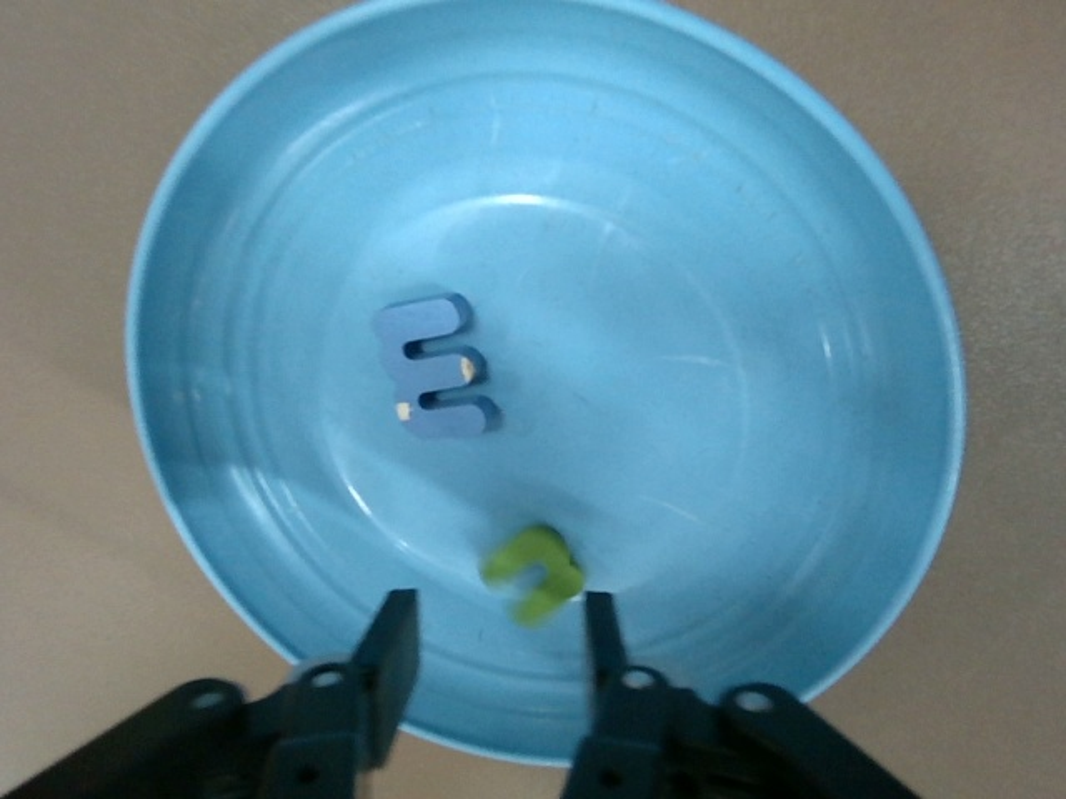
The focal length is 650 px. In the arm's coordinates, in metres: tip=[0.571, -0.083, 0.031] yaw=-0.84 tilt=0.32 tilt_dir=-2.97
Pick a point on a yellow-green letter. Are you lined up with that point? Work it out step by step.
Yellow-green letter: at (557, 580)
Going straight down, the gripper lands at: (520, 582)
Offset right in the image ≈ 0.011 m
Offset up in the image ≈ 0.005 m
Image right, in the arm's axes = (cos(yaw), sin(yaw)) = (cos(-0.84), sin(-0.84)) = (0.667, -0.745)
Image up, in the arm's axes = (-sin(yaw), cos(yaw)) = (0.745, 0.667)
Move = offset right · image right + offset up · image up = 0.011 · (0.667, -0.745) + 0.005 · (0.745, 0.667) = (0.011, -0.005) m
New position = tip + move = (0.571, -0.083) + (0.011, -0.005) = (0.582, -0.088) m
Distance to move = √(0.011² + (-0.005)²) = 0.012 m
Lined up (within 0.02 m)? 0.012 < 0.02, so yes
